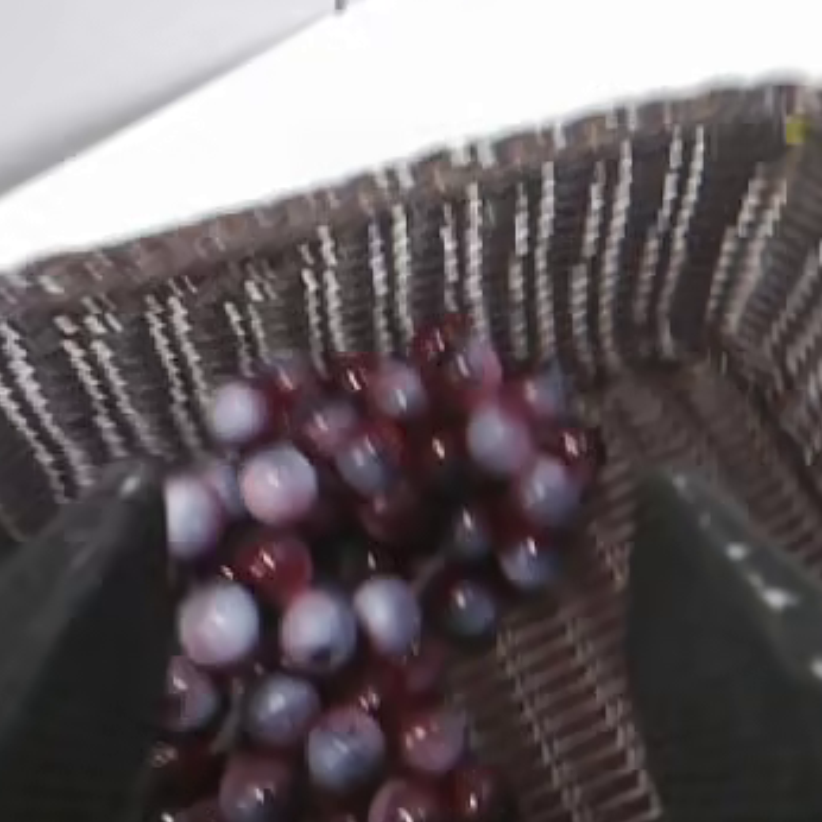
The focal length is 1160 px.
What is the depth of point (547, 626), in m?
0.345
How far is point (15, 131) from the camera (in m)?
0.441
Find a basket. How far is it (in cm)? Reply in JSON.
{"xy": [609, 229], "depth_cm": 36.4}
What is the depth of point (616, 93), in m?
0.486
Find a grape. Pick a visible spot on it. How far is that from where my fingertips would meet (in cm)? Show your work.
Where the fingertips would meet: at (396, 558), depth ~ 12.0 cm
Grape: at (369, 585), depth ~ 34.0 cm
Ahead = object depth - fingertip depth = 34.0 - 12.0 = 22.0 cm
Right of the fingertips ~ -0.4 cm
Down from the fingertips ~ 6.7 cm
Total distance = sqrt(ahead**2 + right**2 + down**2) = sqrt(22.0**2 + (-0.4)**2 + 6.7**2) = 23.0 cm
